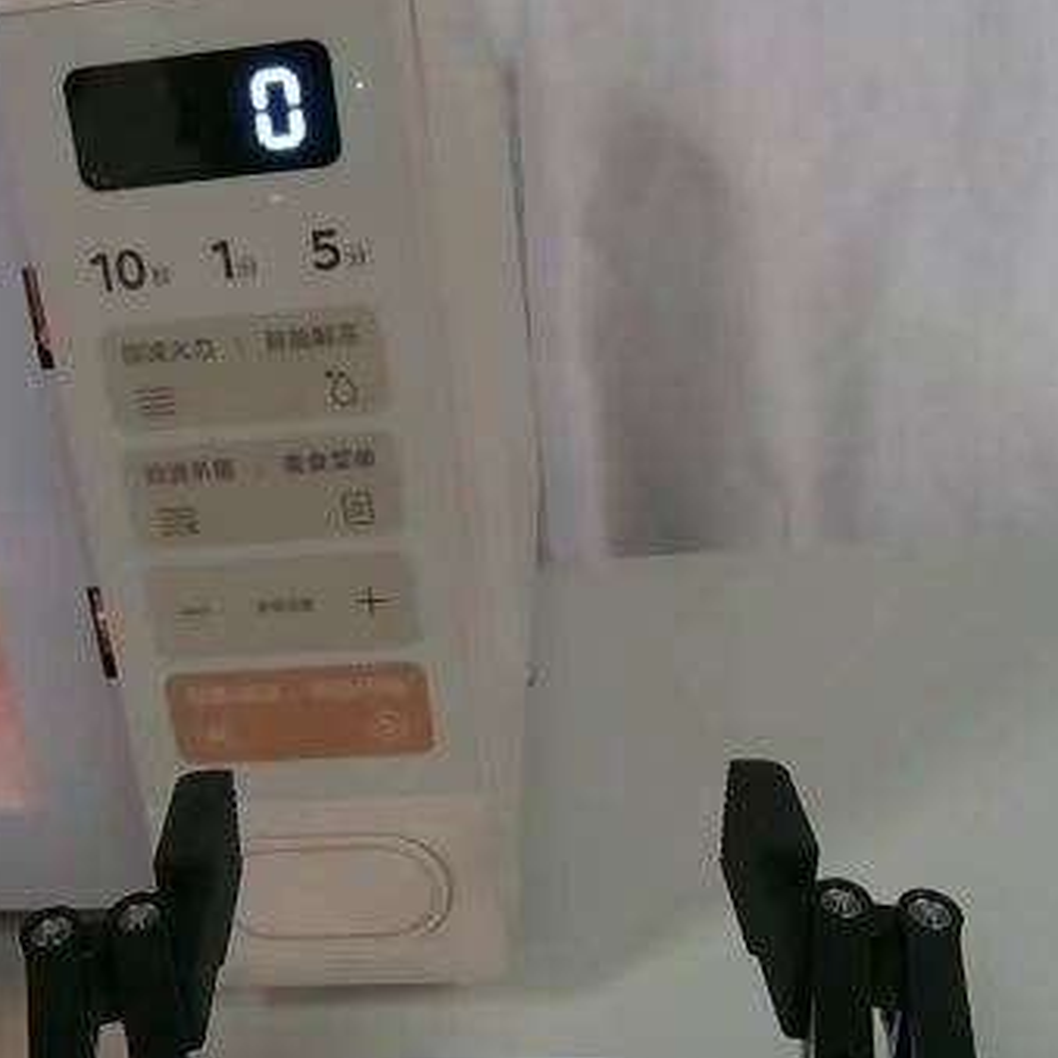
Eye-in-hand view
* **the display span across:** 2cm
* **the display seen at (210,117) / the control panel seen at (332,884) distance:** 17cm
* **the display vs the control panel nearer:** the display
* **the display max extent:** 5cm
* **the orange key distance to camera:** 27cm
